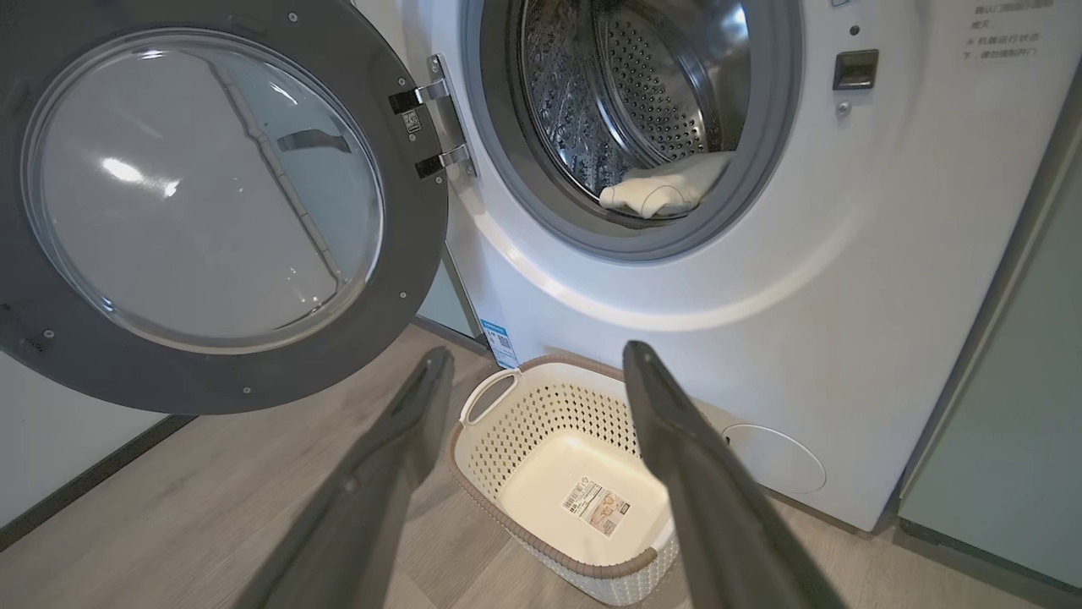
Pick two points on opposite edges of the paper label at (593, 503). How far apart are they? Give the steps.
Physical size ≈ 7.2 cm
Opposite edges: (572, 489), (620, 521)
Size in the image = sqrt((620 - 572)^2 + (521 - 489)^2) = 58 px
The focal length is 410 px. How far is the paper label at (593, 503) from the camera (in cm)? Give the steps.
Distance = focal length * physical size / size in the image = 410 * 7.2 / 58 = 50.9 cm
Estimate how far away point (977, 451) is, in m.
0.284
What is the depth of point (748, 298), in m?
0.353
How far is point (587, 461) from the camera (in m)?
0.583
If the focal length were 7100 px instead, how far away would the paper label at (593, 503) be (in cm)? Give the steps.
Distance = focal length * physical size / size in the image = 7100 * 7.2 / 58 = 881.4 cm
